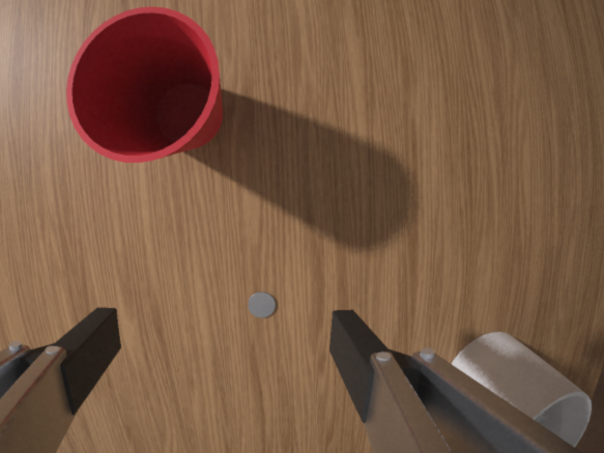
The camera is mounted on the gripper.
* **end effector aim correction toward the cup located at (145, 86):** left: 5.1 centimetres, up: 12.0 centimetres
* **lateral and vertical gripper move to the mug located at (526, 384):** right: 19.9 centimetres, down: 6.7 centimetres
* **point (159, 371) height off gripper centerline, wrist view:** down: 8.9 centimetres
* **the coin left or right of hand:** right
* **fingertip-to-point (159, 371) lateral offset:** left: 6.1 centimetres
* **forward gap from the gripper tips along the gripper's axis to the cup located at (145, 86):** 7.6 centimetres
